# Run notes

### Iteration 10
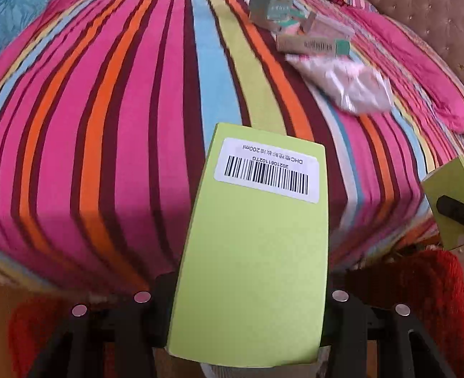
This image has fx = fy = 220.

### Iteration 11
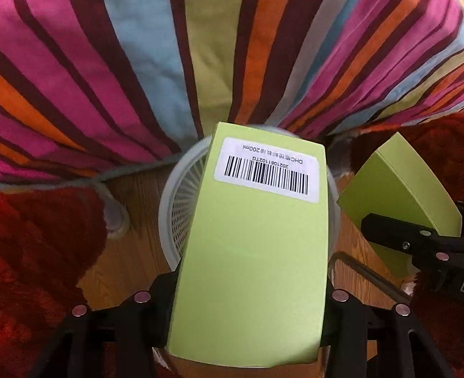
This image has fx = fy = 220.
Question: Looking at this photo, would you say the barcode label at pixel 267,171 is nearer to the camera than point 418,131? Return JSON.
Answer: {"estimate": true}

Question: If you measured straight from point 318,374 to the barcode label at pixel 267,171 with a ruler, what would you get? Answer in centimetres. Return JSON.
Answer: {"estimate_cm": 83.1}

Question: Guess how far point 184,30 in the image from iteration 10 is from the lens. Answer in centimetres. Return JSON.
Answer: {"estimate_cm": 23.2}

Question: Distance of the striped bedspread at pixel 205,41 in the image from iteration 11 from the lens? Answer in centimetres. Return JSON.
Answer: {"estimate_cm": 10.8}

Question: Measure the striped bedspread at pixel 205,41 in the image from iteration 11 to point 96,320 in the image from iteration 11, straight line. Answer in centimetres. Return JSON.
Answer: {"estimate_cm": 14.8}

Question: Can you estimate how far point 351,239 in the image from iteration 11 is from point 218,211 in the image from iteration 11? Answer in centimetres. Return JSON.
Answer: {"estimate_cm": 59.2}

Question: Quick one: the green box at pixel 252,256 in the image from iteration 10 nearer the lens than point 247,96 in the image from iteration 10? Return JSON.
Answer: {"estimate": true}

